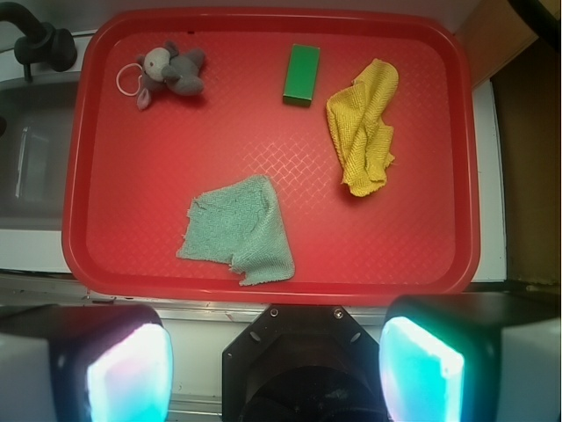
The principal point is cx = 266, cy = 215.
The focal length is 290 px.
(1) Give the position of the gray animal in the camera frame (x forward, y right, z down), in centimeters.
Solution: (26.3, -8.9, -13.3)
